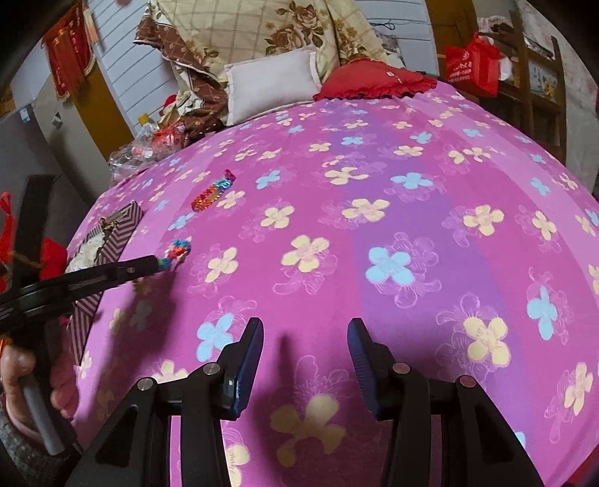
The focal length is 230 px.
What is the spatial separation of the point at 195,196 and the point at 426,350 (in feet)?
1.227

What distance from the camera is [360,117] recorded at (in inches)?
15.51

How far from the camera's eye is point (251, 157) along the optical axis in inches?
14.89

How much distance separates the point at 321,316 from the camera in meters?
0.154

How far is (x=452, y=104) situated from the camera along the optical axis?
380 mm

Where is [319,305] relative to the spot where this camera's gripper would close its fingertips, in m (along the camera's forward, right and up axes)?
(0.030, 0.012, 0.009)

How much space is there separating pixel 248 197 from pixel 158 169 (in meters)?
0.580

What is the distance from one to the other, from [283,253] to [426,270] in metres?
0.119

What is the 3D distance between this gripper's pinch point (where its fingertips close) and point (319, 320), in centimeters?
2.6

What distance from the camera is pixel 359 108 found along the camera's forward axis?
44.0 centimetres

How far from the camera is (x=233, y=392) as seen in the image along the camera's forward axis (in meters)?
0.067

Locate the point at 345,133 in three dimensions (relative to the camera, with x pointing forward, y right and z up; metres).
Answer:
(0.346, 0.075, 0.228)

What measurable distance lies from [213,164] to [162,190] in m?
0.138

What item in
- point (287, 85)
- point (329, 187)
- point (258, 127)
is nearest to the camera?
point (329, 187)

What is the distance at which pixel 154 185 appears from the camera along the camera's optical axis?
49.3 centimetres

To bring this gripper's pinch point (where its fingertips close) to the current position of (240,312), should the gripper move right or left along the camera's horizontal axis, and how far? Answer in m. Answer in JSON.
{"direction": "left", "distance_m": 0.049}

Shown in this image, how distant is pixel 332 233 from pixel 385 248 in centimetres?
5.0

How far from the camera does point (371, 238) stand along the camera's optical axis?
7.27 inches

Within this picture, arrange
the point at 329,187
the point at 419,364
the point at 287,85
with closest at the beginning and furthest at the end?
the point at 419,364
the point at 329,187
the point at 287,85

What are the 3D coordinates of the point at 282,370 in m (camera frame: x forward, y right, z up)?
(0.136, -0.012, -0.067)

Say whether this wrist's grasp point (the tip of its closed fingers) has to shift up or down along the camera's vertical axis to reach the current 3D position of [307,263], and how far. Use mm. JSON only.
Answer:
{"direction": "up", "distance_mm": 38}

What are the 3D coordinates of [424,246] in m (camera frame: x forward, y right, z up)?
(0.165, 0.098, 0.015)

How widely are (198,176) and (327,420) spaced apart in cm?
45.2

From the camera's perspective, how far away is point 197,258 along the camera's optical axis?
232mm

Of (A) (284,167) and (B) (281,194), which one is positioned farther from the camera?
(A) (284,167)

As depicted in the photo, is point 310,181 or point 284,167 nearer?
point 310,181

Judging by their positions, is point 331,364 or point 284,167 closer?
point 331,364
